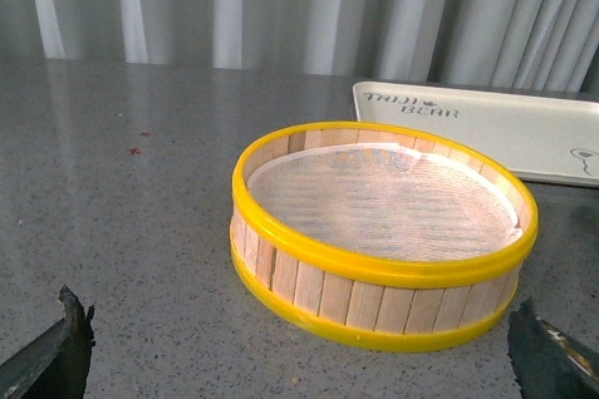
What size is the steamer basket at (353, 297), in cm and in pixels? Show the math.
True size ≈ 18.2 cm
Edges: (234, 208), (519, 265)
Size in the image = √((519 - 234)² + (265 - 208)²) = 291 px
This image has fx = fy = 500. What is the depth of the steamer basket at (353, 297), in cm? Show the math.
Depth = focal length · true size / size in the image = 500 · 18.2 / 291 = 31.3 cm
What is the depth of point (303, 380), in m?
0.288
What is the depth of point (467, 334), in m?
0.315
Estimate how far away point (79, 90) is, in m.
0.701
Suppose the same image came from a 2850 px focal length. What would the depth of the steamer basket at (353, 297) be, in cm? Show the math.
Depth = focal length · true size / size in the image = 2850 · 18.2 / 291 = 178.2 cm
